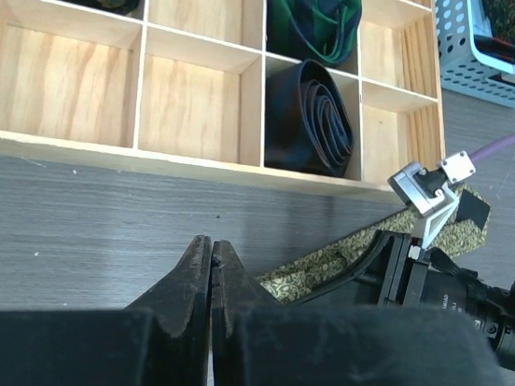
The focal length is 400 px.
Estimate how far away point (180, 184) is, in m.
0.366
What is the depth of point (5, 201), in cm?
31.1
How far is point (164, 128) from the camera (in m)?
0.365
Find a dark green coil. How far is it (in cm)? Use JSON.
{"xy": [313, 14], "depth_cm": 36.8}
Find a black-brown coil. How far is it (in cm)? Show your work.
Pixel: (311, 122)
Endpoints: (308, 60), (308, 172)
Apparent size = 172 - 60 = 112 px
Actual size ≈ 9.7 cm
Distance from the camera = focal length * actual size / apparent size = 400 * 9.7 / 112 = 34.6 cm
